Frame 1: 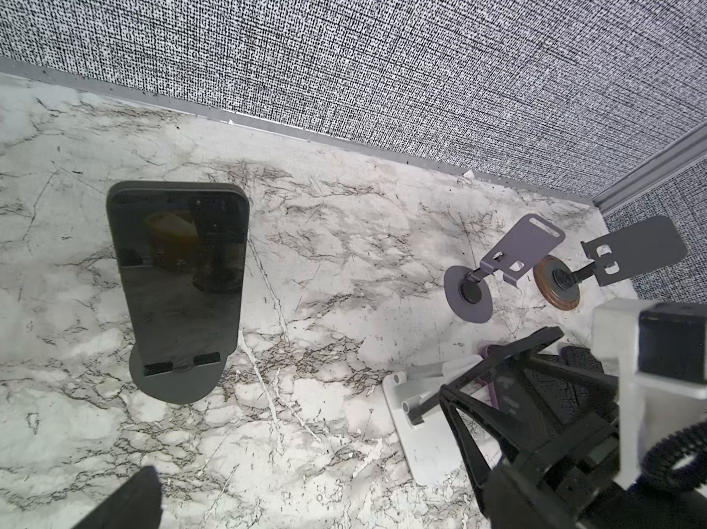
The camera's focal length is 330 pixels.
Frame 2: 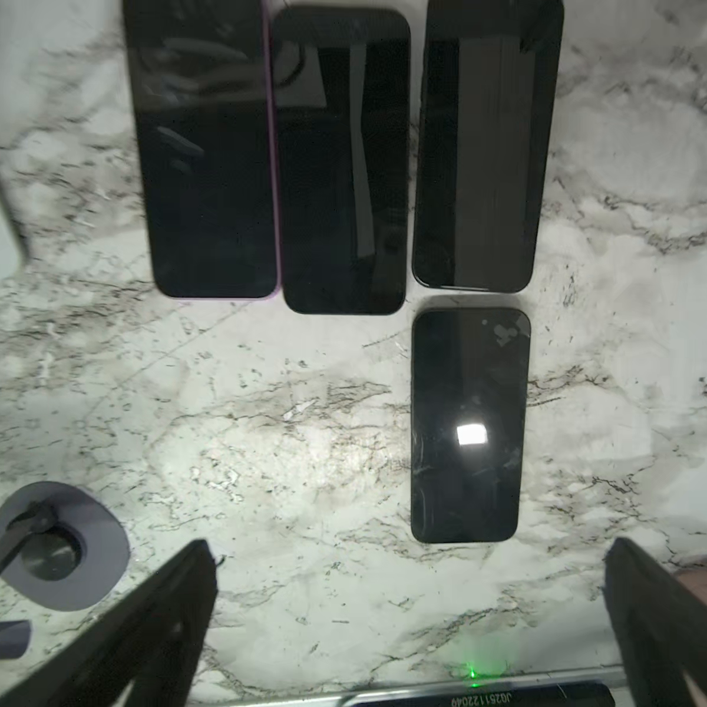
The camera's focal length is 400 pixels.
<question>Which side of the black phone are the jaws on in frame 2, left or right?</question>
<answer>left</answer>
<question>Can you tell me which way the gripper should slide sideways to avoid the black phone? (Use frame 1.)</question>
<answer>right</answer>
